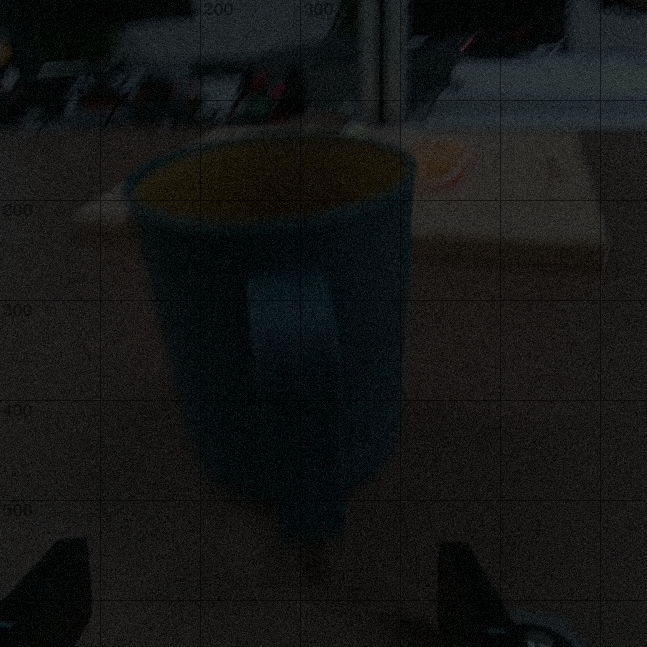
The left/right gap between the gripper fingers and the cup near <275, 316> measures 0.005 m right.
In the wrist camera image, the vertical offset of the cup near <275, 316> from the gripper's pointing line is 0.073 m up.
